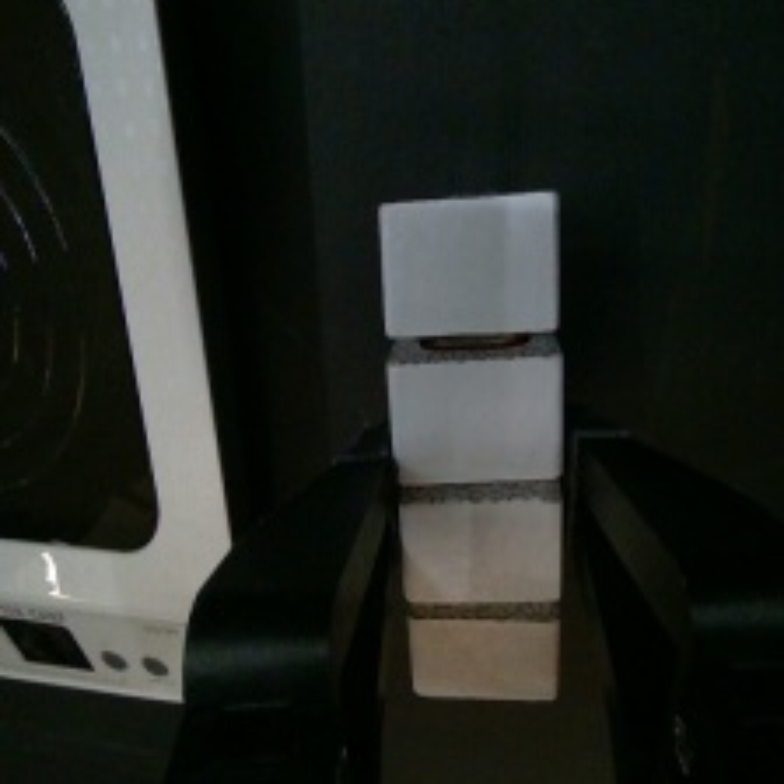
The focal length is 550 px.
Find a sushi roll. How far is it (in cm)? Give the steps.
Position in the image: (474, 274)
Edge pixels: (384, 268), (558, 263)
Size in the image = √((558 − 384)² + (268 − 263)²) = 174 px
Real size ≈ 3.4 cm
Distance = focal length × real size / size in the image = 550 × 3.4 / 174 = 10.7 cm
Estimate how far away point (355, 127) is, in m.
0.14
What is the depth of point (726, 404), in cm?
15.3
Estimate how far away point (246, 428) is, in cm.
17.3
